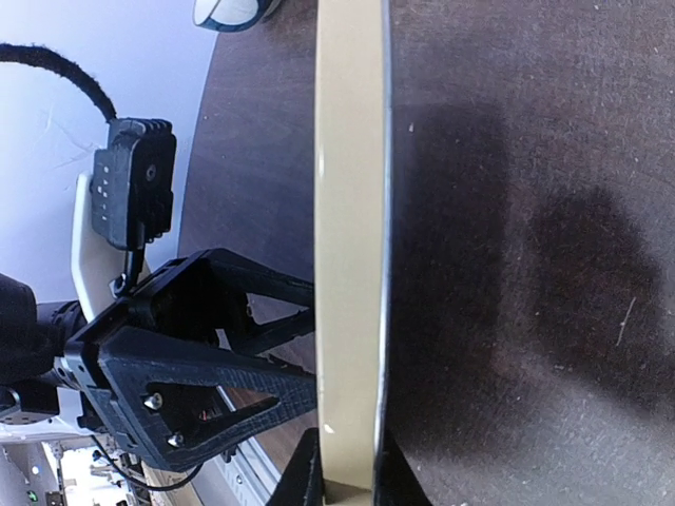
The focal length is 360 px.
the spot at (162, 194) observed depth:
14.9 cm
distance from camera to the spot at (93, 351):
11.4 cm
depth to the spot at (593, 242):
10.7 cm
the spot at (648, 219)/the spot at (205, 195) closer to camera:
the spot at (648, 219)
the spot at (205, 195) to the spot at (593, 242) straight line:
38.1 cm
farther from camera (the spot at (35, 171) vs the spot at (82, 492)):
the spot at (82, 492)
Euclidean distance the spot at (648, 219) to the spot at (162, 194):
19.6 cm
Distance (the spot at (35, 171), the spot at (93, 351)):
43.1 cm
